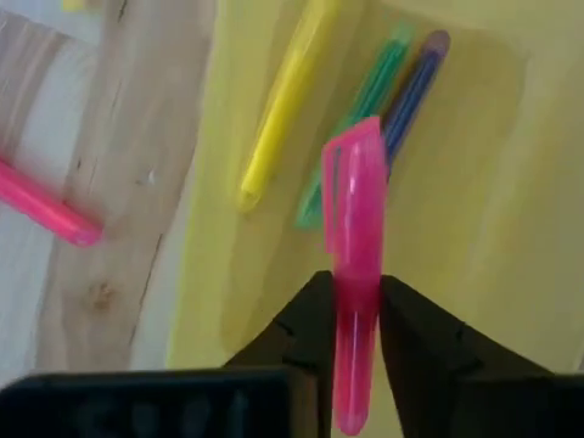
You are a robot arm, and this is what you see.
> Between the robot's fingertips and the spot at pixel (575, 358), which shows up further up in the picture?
The robot's fingertips.
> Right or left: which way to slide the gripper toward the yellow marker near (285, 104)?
Left.
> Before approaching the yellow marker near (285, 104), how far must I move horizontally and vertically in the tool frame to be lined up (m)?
Left 0.025 m, then up 0.047 m.
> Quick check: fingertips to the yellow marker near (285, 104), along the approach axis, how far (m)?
0.060 m.
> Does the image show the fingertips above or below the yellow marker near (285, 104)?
Below.
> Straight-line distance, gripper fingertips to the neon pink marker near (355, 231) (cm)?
2.1 cm.
